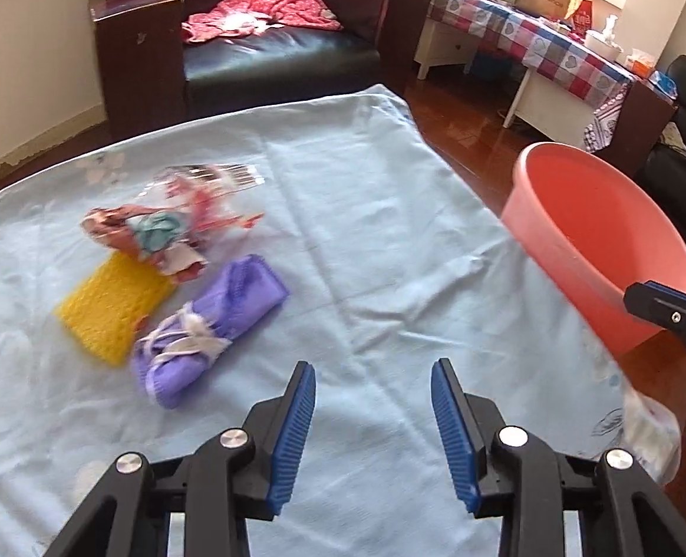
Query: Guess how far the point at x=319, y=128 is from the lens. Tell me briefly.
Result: From the viewpoint of this photo, the point at x=319, y=128 is 32.7 cm away.
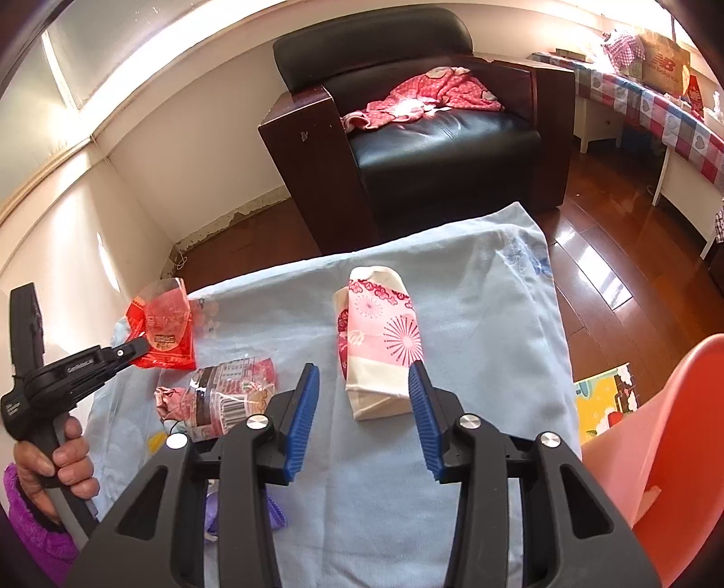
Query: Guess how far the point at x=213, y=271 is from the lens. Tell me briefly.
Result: From the viewpoint of this photo, the point at x=213, y=271 is 121.1 cm away.
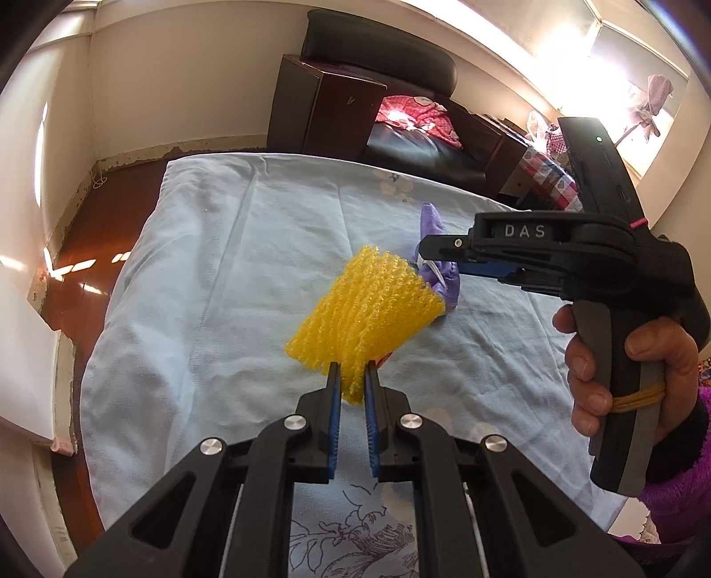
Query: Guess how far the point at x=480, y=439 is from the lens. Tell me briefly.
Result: From the viewpoint of this photo, the point at x=480, y=439 is 15.1 cm away.
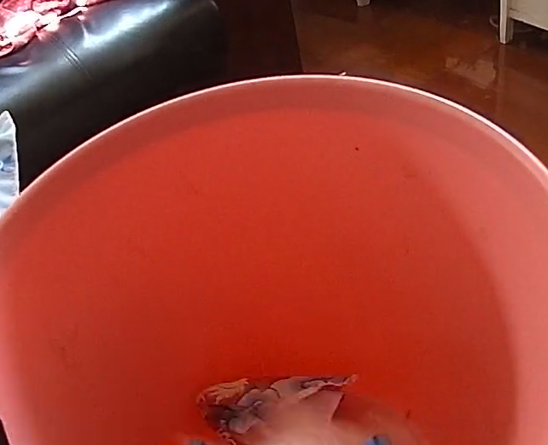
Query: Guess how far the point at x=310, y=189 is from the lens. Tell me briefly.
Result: From the viewpoint of this photo, the point at x=310, y=189 is 25.4 cm away.
